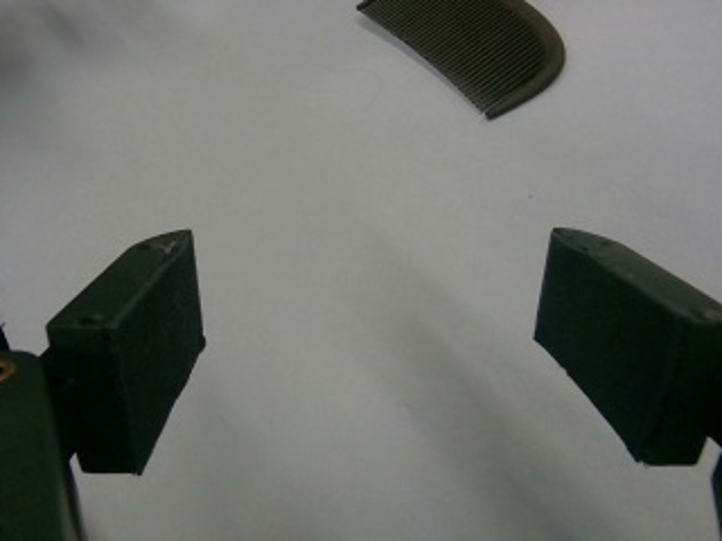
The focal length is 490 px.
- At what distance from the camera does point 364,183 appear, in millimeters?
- Approximately 199 mm
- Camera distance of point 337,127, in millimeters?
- Approximately 219 mm
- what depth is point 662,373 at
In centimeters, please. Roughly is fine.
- Approximately 7 cm
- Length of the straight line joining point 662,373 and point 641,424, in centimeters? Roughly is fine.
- Approximately 1 cm
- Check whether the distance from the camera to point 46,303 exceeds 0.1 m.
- Yes
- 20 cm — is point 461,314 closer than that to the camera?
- Yes
